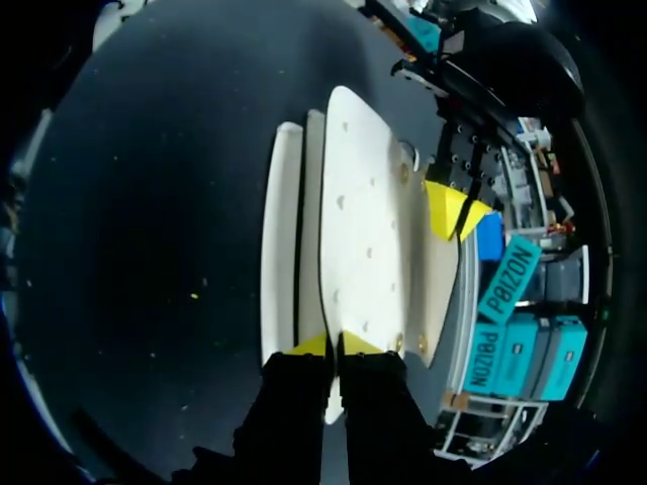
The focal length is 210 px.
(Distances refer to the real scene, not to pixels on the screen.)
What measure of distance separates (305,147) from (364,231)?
0.284ft

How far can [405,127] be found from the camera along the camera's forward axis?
0.991ft

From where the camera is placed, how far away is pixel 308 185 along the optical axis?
0.151 metres

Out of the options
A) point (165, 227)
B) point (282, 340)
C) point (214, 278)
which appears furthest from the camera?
point (282, 340)

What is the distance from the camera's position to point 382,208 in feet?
0.467

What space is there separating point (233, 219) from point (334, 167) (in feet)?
0.225

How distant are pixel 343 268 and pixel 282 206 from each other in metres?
0.063

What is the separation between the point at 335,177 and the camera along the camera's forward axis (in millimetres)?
106

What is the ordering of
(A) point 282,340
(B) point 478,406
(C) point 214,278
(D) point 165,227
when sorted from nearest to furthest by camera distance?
(D) point 165,227
(C) point 214,278
(A) point 282,340
(B) point 478,406

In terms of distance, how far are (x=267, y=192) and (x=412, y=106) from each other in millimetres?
388

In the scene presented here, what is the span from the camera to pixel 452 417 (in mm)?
2222

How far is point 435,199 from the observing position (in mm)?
130

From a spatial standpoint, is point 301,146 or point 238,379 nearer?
point 238,379

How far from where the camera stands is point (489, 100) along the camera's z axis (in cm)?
8.6

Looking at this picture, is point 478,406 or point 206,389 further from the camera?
point 478,406

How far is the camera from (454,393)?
71.8 cm

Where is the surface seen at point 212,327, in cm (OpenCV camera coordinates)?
(-7.2, 4.6, 10.8)

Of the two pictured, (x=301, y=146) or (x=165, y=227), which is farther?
(x=301, y=146)

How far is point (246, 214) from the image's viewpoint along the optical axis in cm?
12.7

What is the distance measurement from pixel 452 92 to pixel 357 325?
159mm

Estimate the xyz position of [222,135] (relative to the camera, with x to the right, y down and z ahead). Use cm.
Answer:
(-7.4, -7.7, 11.4)

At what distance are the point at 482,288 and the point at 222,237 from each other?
98.0 cm

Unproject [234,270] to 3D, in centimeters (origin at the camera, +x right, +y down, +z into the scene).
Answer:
(-6.1, 1.2, 12.1)
